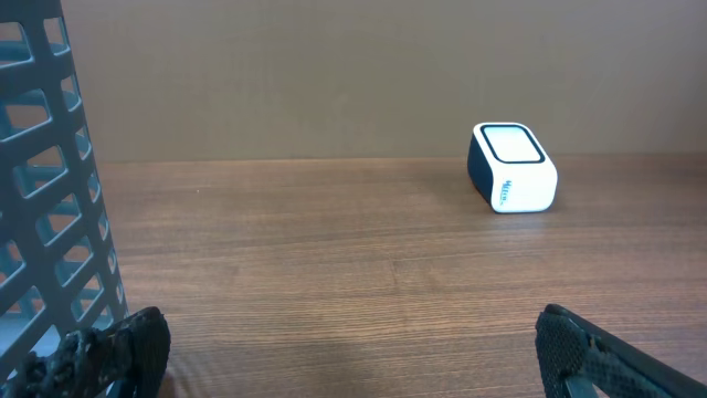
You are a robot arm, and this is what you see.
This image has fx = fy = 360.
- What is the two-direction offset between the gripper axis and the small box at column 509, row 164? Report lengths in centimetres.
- Move 20.0 centimetres to the right and 9.0 centimetres down.
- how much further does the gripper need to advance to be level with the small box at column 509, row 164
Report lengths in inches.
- The small box at column 509, row 164 is 14.4 inches ahead.
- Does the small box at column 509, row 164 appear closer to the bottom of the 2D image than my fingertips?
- No.
